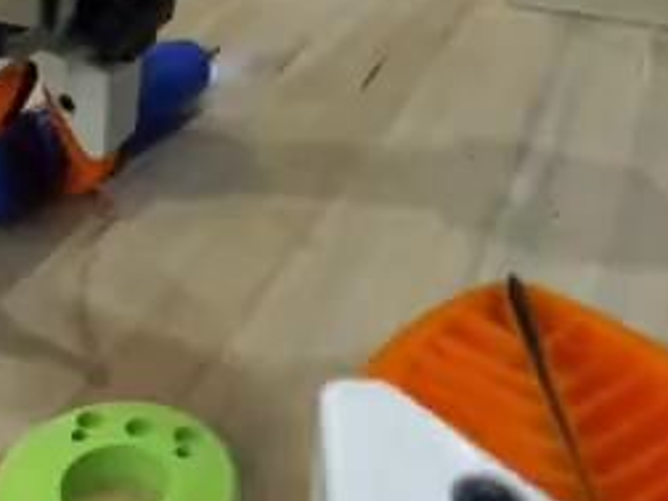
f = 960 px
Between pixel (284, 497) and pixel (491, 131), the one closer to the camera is pixel (284, 497).
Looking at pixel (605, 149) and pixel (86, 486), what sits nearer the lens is pixel (86, 486).
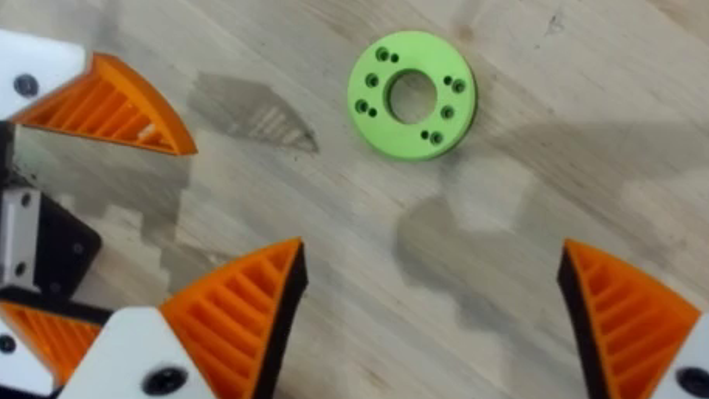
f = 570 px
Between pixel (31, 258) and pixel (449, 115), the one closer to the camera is pixel (31, 258).
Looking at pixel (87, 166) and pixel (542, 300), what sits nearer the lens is pixel (542, 300).
